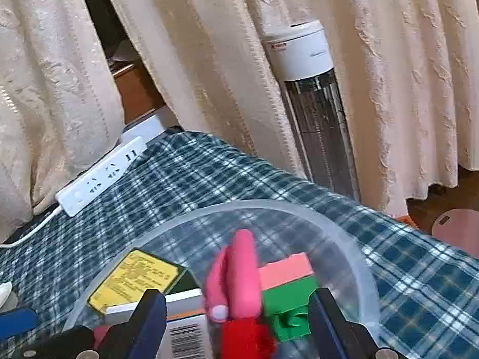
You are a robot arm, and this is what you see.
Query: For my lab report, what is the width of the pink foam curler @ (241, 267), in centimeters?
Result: 1.9 centimeters
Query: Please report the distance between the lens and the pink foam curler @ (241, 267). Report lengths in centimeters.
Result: 18.7 centimeters
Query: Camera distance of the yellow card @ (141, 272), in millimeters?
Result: 229 millimeters
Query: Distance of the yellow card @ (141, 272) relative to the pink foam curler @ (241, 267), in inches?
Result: 3.4 inches
